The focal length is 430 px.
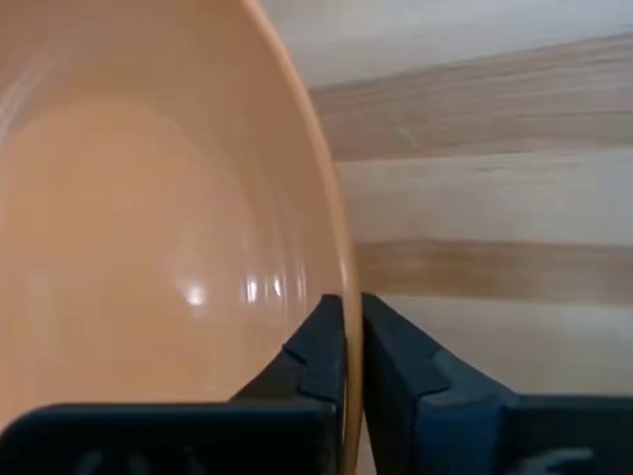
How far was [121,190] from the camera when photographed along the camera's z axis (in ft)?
0.515

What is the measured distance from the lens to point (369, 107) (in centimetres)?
14.5

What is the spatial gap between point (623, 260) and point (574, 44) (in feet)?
0.207

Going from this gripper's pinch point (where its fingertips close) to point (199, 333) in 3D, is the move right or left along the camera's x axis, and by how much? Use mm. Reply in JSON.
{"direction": "left", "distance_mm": 49}

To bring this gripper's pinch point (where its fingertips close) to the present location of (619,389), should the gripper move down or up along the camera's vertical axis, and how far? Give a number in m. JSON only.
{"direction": "down", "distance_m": 0.022}

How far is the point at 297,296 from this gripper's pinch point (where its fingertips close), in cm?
2.3

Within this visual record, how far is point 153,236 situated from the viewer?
15.2 cm

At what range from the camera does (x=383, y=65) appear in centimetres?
14.4

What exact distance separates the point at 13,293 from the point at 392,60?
6.87 inches

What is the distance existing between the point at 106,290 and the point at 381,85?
12.4cm

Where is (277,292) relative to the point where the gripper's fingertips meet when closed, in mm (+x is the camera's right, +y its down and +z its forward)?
(-21, -2, 23)

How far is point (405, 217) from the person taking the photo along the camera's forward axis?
139 mm

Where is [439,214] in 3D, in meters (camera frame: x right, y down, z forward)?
(0.039, -0.007, 0.135)

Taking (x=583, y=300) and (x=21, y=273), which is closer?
(x=583, y=300)

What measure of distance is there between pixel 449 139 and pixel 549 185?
32 millimetres

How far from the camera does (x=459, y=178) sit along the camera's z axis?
133mm

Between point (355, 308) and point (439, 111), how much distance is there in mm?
77

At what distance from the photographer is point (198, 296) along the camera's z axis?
0.146 meters

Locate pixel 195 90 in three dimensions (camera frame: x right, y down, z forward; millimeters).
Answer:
(-40, -49, 141)

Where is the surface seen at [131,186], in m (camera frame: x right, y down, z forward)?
(-0.068, -0.019, 0.156)

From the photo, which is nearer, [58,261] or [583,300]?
[583,300]

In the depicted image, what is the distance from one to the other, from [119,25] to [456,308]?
14.7 centimetres

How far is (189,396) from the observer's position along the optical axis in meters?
0.144

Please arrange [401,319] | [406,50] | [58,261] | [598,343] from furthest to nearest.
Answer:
[58,261]
[406,50]
[598,343]
[401,319]

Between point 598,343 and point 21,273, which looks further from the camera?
point 21,273

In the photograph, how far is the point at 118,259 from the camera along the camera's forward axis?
0.157m

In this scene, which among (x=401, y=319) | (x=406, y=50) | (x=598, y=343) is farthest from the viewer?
(x=406, y=50)
